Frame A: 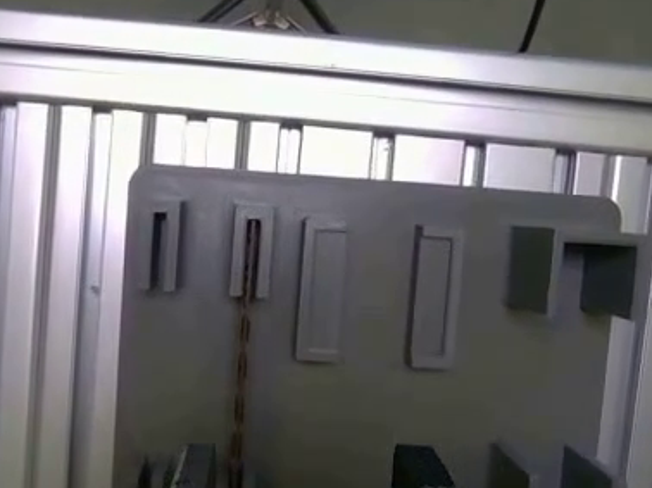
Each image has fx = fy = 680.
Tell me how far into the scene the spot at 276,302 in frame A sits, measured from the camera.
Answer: about 28.1 centimeters
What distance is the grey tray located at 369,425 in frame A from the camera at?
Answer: about 28.9 centimeters
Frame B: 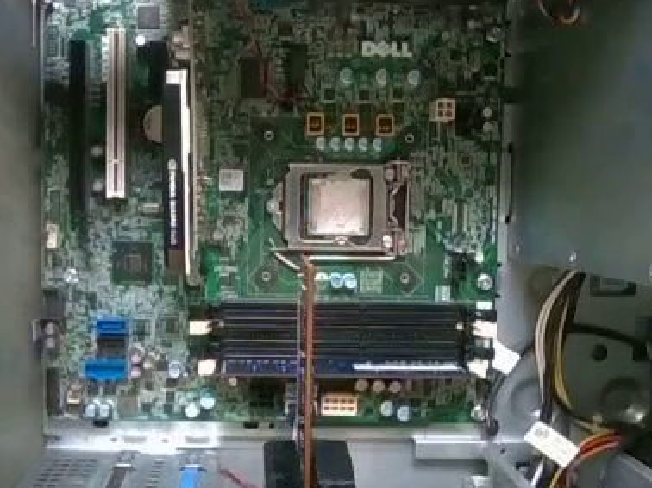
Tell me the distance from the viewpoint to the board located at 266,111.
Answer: about 36.5 centimeters
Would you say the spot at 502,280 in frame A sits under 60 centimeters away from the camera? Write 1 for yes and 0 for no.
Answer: 1
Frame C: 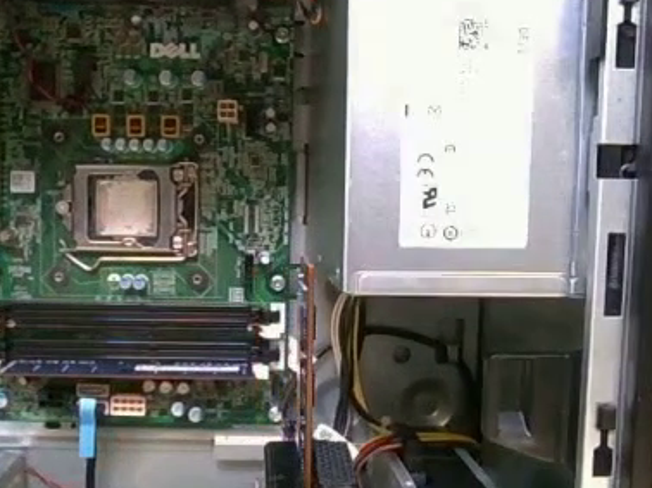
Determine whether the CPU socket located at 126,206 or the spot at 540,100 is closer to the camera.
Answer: the spot at 540,100
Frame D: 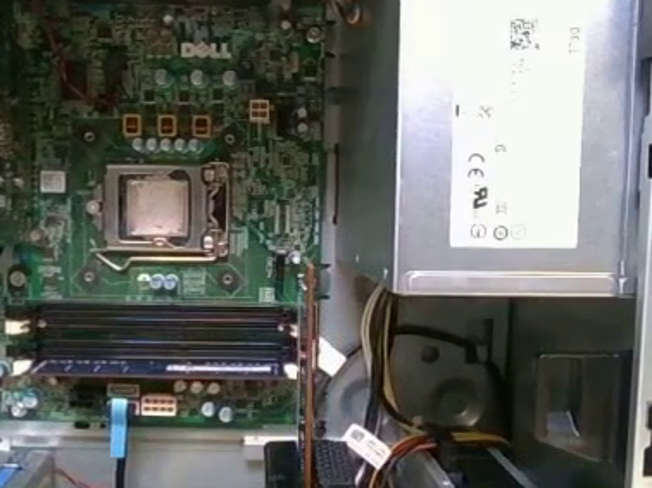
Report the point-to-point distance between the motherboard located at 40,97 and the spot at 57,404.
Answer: about 16.8 centimeters
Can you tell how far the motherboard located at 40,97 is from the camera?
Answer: about 35.2 centimeters
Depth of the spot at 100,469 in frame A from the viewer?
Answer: about 28.3 centimeters
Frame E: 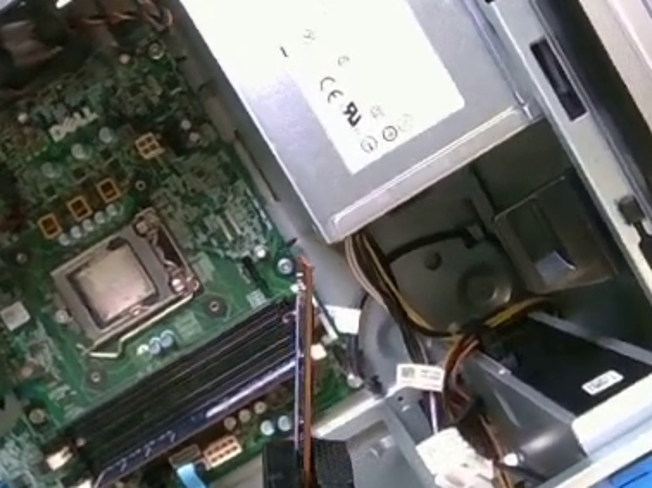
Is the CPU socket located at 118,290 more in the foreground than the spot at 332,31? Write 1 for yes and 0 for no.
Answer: 0
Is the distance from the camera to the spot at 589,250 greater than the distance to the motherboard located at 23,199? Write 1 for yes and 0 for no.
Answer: 0
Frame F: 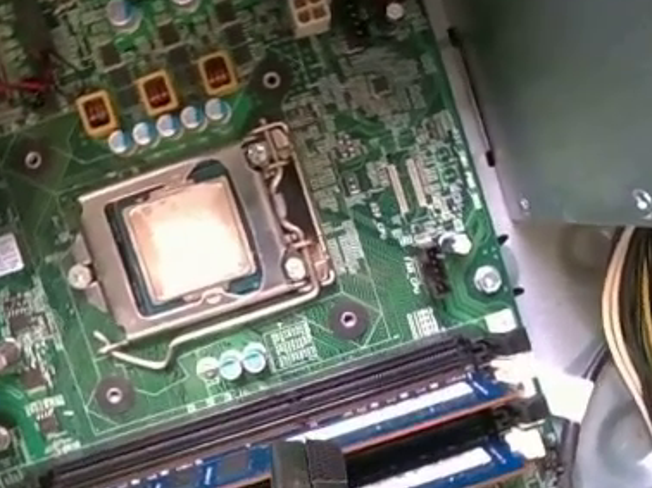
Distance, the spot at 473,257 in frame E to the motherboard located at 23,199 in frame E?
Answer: about 24.8 centimeters
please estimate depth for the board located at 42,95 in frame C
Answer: about 35.0 centimeters
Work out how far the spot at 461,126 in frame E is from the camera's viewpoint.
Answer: about 22.7 centimeters
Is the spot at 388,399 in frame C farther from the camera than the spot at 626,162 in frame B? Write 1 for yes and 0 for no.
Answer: 1
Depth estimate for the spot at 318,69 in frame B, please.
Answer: about 36.8 centimeters
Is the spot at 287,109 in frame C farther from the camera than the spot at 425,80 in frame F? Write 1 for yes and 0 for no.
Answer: 1
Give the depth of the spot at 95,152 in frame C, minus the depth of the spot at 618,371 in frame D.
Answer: 11.6 centimeters
